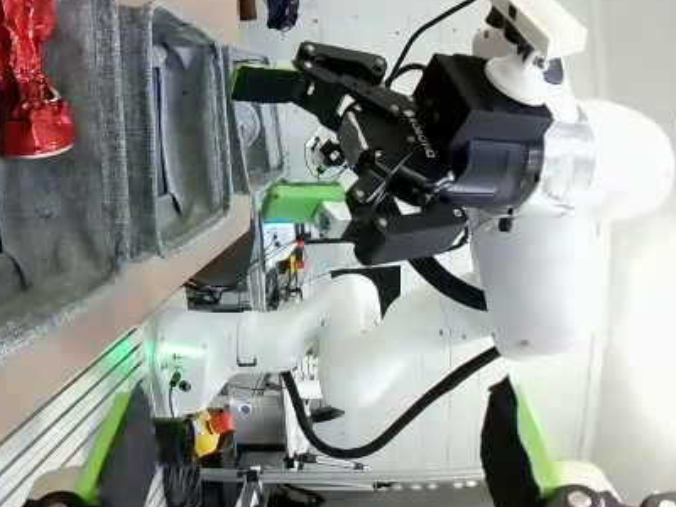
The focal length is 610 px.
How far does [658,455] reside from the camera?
2715mm

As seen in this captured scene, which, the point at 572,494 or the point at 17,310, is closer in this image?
the point at 572,494

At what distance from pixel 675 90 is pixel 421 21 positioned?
1648 millimetres

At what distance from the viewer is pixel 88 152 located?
390 millimetres

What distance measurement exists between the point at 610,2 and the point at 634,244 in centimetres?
134.9

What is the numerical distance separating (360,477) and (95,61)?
4.084 metres

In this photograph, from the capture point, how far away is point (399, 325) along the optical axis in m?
0.966

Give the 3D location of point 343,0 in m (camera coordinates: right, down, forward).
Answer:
(0.057, -1.554, 3.562)

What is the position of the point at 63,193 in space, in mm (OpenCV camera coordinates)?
(-193, -42, 400)

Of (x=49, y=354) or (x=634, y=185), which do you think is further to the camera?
(x=49, y=354)

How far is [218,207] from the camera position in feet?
2.448

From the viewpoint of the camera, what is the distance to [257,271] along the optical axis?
211.6 cm

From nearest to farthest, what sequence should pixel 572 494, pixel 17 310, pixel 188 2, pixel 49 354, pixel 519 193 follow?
pixel 572 494, pixel 17 310, pixel 519 193, pixel 49 354, pixel 188 2

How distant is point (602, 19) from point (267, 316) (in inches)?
121.25

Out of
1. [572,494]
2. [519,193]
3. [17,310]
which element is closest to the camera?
[572,494]

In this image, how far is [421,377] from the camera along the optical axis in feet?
12.478

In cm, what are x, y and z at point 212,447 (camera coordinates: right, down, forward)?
(-23.8, 37.5, 112.4)

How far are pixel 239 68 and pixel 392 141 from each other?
0.097 metres

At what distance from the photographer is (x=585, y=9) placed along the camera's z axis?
340.7 cm

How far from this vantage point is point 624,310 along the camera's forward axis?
3.221 metres

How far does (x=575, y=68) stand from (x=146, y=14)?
351.9cm

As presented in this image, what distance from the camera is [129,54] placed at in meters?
0.446

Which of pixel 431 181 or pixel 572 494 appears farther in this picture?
pixel 431 181
